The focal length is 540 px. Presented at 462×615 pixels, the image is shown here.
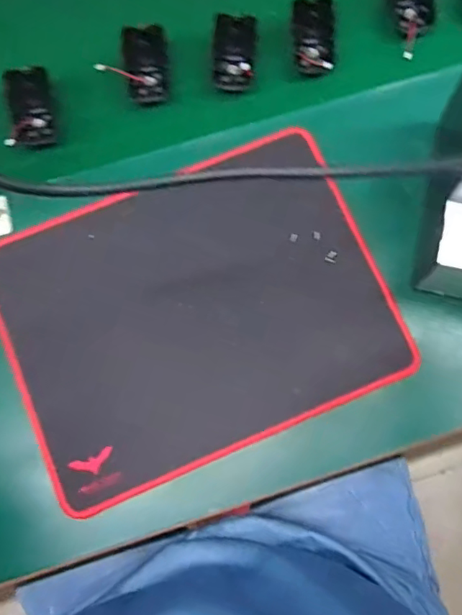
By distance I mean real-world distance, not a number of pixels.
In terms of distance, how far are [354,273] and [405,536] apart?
0.295 meters

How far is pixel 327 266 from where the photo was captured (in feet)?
1.709

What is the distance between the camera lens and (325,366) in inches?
20.61

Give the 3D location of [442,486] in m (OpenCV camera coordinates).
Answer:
(0.465, 0.395, 1.115)

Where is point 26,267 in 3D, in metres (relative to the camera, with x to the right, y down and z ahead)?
(-0.184, -0.033, 0.520)

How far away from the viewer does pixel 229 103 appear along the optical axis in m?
0.570

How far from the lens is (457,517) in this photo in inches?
43.28

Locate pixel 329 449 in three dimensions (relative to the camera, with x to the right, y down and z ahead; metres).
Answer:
(0.109, 0.155, 0.560)

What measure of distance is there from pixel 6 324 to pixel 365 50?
448 millimetres

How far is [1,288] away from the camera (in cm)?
51.4

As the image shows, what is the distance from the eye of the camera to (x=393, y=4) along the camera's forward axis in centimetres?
57.1

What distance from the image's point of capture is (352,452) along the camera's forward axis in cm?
55.4

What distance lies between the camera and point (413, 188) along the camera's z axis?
0.532m

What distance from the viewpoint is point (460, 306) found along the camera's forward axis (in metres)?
0.500
